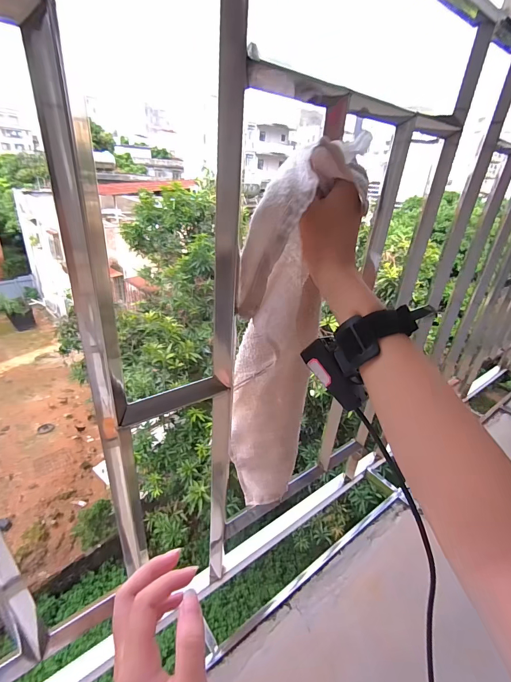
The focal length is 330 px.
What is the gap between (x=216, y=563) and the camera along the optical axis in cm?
48.8

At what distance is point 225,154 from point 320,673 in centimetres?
57.5

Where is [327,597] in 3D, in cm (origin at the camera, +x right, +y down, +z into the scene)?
(10.4, 37.0, 47.6)

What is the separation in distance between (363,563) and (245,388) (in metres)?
0.367

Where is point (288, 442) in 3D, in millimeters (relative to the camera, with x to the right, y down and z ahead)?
(44, 134, 438)

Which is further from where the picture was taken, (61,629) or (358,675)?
(358,675)

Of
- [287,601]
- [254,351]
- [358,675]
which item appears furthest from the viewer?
[287,601]

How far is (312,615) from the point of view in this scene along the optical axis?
1.493ft

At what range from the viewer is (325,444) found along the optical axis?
1.800 feet

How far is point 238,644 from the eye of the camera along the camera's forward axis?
0.424 m

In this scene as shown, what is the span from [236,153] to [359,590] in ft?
1.914

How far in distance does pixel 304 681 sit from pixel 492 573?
0.353 metres

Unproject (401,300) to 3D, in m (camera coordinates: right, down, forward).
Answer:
(0.214, -0.059, 0.483)

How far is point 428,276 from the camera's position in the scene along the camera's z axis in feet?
1.774

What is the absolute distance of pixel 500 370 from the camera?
1181 millimetres

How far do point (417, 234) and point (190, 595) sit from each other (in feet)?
1.537

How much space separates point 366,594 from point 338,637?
73 mm

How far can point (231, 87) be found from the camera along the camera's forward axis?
21.4 centimetres

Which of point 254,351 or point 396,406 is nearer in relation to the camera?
point 396,406

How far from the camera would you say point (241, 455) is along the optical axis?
45.9 cm

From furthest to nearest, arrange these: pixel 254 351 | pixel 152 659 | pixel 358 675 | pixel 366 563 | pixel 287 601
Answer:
1. pixel 366 563
2. pixel 287 601
3. pixel 358 675
4. pixel 254 351
5. pixel 152 659

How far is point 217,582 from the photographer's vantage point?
48.6 centimetres

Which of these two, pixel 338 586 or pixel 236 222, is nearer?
pixel 236 222
